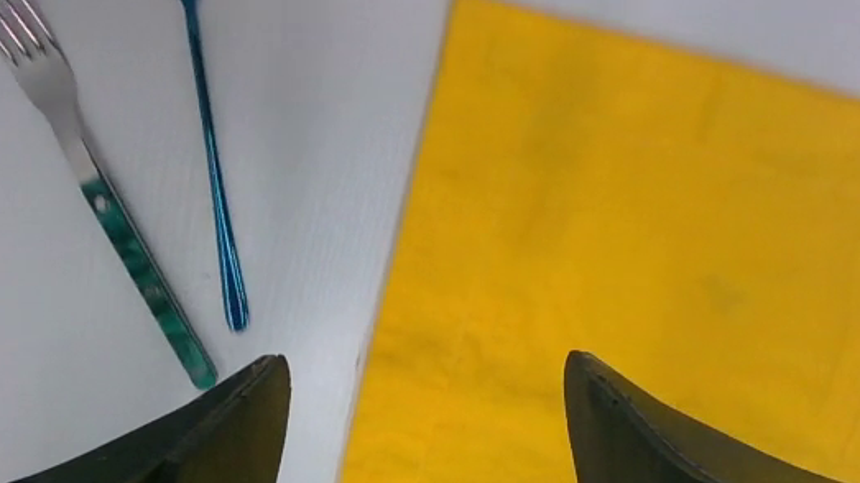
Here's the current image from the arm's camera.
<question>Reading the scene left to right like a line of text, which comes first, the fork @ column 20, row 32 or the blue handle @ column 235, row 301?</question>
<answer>The fork.</answer>
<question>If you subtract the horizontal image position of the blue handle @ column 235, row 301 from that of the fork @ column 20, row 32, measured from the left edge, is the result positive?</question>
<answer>No.</answer>
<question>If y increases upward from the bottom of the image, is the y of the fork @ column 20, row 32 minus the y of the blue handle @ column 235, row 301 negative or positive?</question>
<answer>Positive.</answer>
